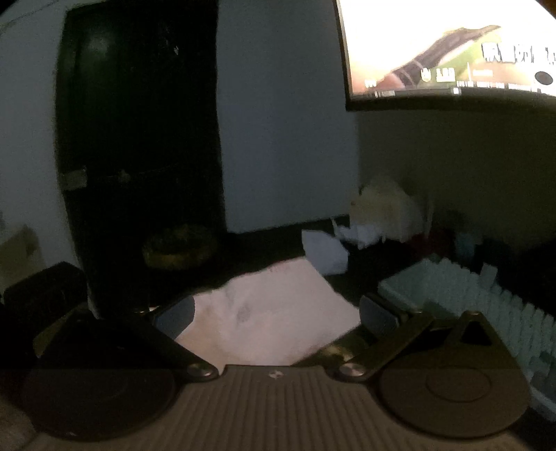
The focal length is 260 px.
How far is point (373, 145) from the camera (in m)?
0.70
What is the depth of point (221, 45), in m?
0.88
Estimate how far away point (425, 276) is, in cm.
32.3
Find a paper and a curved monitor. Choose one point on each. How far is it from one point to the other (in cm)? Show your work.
Paper: at (325, 251), depth ≈ 40.5 cm
Curved monitor: at (431, 53), depth ≈ 20.0 cm
Offset in the image plane ≈ 25.1 cm
Depth offset = 40.5 - 20.0 = 20.5 cm
Straight-line distance = √(offset in the image plane² + depth offset²) = √(25.1² + 20.5²) = 32.4 cm
